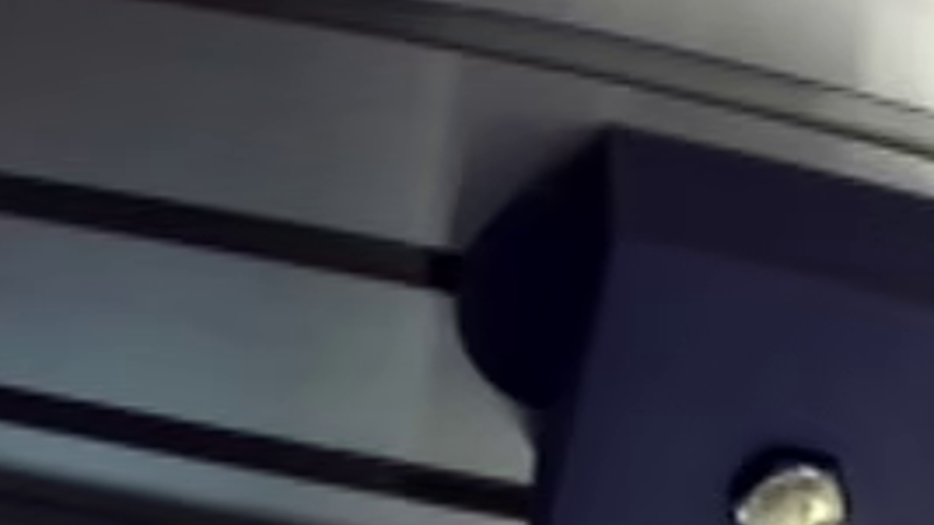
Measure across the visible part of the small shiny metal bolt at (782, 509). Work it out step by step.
Actual size ≈ 1.8 cm
Edges: (736, 509), (844, 509)
Size in pixels = 844 − 736 = 108 px
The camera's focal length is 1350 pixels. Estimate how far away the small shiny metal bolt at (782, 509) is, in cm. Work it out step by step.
Depth = focal length × actual size ÷ size in pixels = 1350 × 1.8 ÷ 108 = 22.5 cm
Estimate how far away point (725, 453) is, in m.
0.212
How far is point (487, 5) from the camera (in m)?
0.242
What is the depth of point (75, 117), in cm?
24.9
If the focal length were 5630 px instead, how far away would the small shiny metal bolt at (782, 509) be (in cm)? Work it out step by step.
Depth = focal length × actual size ÷ size in pixels = 5630 × 1.8 ÷ 108 = 93.8 cm
